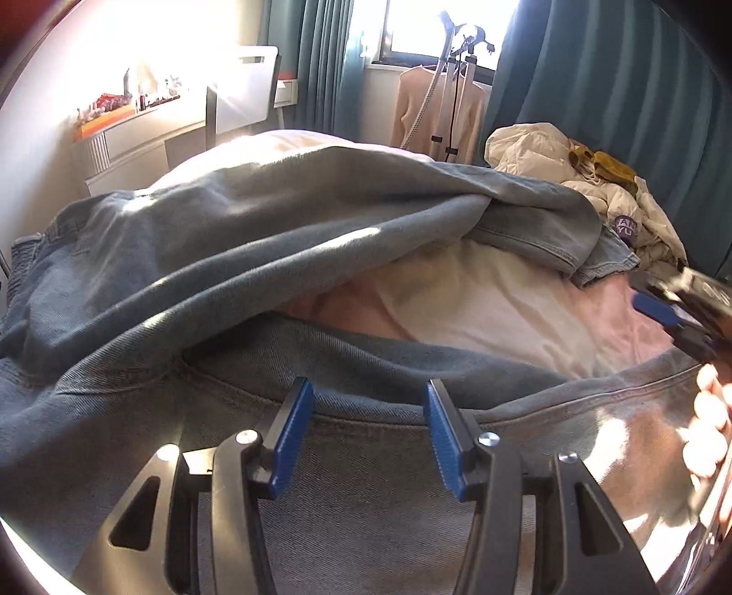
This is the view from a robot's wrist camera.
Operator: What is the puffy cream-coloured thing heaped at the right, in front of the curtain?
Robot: A puffer jacket
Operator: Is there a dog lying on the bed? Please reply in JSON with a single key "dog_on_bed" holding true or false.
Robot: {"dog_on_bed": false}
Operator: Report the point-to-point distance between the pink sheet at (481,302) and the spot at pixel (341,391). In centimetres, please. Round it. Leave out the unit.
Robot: 15
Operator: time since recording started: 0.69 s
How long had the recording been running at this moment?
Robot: The recording had been running for 0.69 s.
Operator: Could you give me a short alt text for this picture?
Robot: Robot gripper facing denim clothing on a bed
